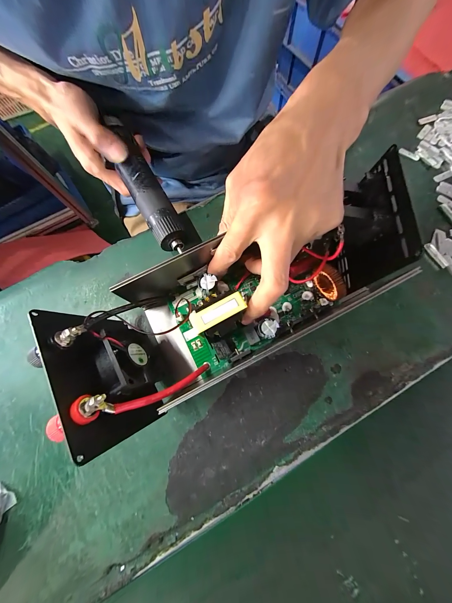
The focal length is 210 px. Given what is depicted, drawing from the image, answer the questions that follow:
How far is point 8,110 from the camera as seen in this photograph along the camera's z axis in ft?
3.83

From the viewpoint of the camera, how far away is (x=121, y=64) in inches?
8.01

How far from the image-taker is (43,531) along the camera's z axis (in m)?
0.17

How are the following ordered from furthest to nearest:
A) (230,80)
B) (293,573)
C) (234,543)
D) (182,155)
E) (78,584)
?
(234,543) > (293,573) > (182,155) > (230,80) > (78,584)

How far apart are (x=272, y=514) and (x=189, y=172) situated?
89.5cm

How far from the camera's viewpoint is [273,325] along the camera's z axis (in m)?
0.17

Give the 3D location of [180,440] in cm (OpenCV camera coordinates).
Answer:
(-4.2, 12.7, 19.1)

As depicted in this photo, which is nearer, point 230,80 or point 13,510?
point 13,510

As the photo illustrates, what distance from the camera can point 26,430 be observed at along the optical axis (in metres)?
0.20

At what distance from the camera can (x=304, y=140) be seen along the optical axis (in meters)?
0.14

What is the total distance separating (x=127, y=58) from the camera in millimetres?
197

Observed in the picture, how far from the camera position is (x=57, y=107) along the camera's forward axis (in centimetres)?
22.4

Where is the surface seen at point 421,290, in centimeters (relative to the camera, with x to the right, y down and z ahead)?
(20.4, -1.2, 21.8)

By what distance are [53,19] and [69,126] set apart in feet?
0.24

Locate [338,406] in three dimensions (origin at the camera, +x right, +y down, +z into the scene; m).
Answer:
(0.104, 0.097, 0.192)

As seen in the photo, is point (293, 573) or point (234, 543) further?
point (234, 543)

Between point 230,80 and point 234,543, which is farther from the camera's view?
point 234,543

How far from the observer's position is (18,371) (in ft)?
0.70

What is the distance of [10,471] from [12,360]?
10.0cm

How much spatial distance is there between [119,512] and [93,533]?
0.03m

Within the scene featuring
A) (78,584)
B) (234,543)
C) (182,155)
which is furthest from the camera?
(234,543)

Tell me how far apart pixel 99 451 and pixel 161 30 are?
32.2cm

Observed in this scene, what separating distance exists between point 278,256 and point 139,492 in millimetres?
228
